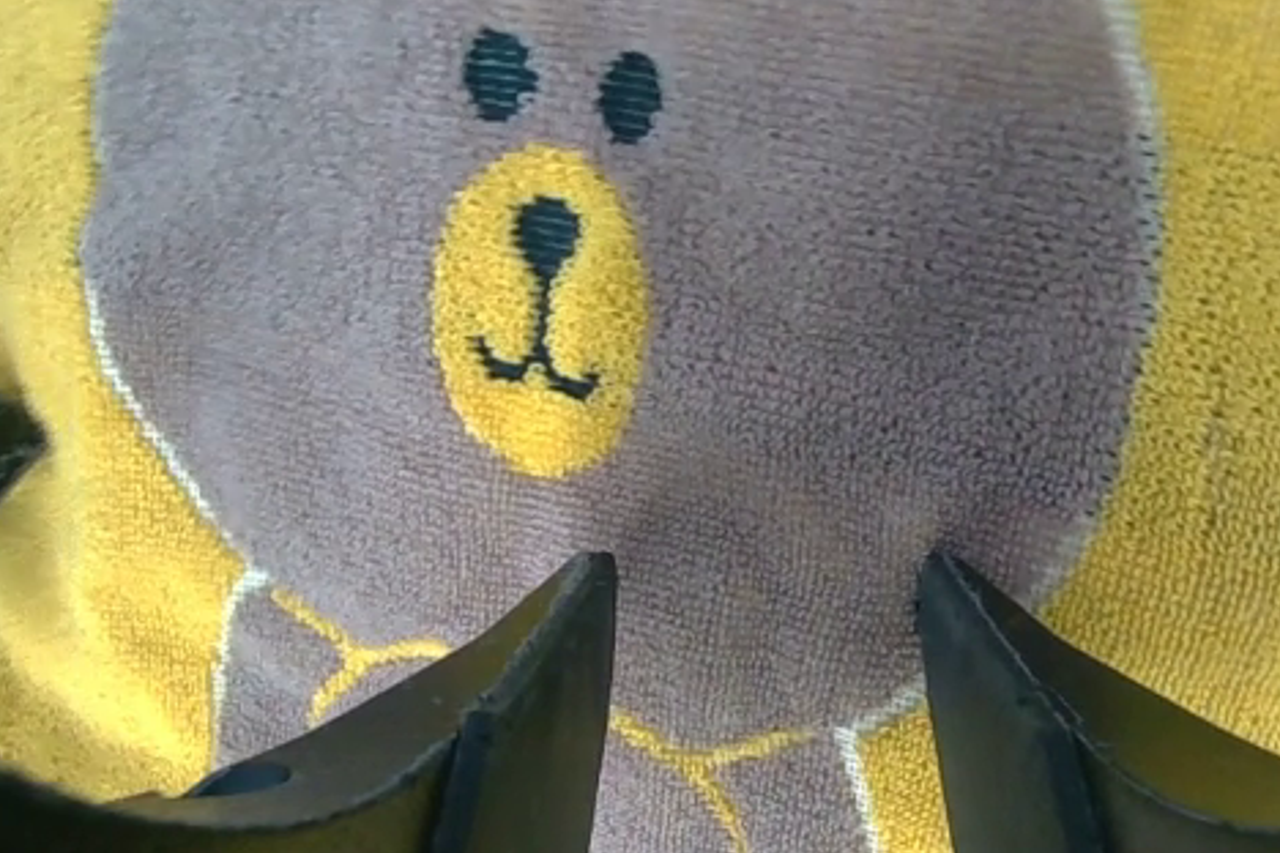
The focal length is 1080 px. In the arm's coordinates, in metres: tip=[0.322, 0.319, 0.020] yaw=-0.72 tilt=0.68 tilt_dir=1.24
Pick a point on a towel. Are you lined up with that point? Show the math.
Towel: at (758, 187)
Going straight down, the gripper lands at: (774, 574)
Gap right in the image ≈ -0.001 m
Gap up in the image ≈ 0.054 m
Image right, in the arm's axes = (cos(yaw), sin(yaw)) = (cos(-0.72), sin(-0.72)) = (0.752, -0.659)
Image up, in the arm's axes = (-sin(yaw), cos(yaw)) = (0.659, 0.752)
Move = gap right · image right + gap up · image up = -0.001 · (0.752, -0.659) + 0.054 · (0.659, 0.752) = (0.035, 0.041) m
Target = tip + move = (0.322, 0.319) + (0.035, 0.041) = (0.357, 0.360) m
Length of the move = √(0.035² + 0.041²) = 0.054 m
Lined up (within 0.02 m)? 0.054 ≥ 0.02, so no
